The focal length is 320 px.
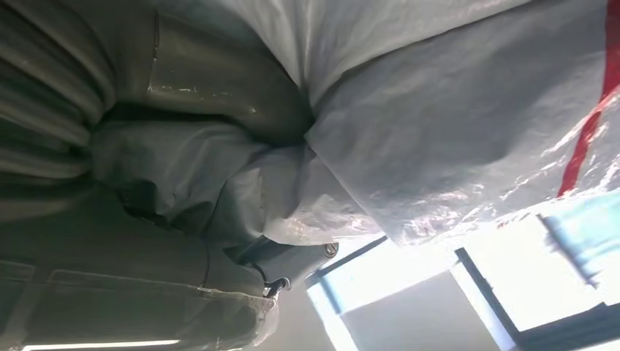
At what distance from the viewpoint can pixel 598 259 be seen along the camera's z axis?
6.404 feet

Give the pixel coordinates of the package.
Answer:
(439,124)

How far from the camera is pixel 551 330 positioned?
197.3cm
